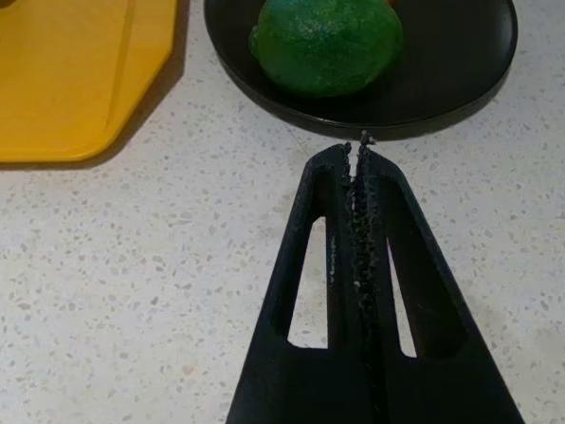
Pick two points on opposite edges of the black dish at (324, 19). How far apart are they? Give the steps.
Physical size ~ 19.8 cm
Endpoints: (205, 13), (517, 31)
Size in pixels = sqrt((517 - 205)**2 + (31 - 13)**2) = 313 px
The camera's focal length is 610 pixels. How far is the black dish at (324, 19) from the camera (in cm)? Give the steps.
Depth = focal length * physical size / size in pixels = 610 * 19.8 / 313 = 38.6 cm
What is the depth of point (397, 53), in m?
0.338
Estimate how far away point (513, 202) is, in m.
0.341
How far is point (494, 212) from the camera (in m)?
0.337
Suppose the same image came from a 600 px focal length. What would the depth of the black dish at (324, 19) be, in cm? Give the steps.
Depth = focal length * physical size / size in pixels = 600 * 19.8 / 313 = 38.0 cm
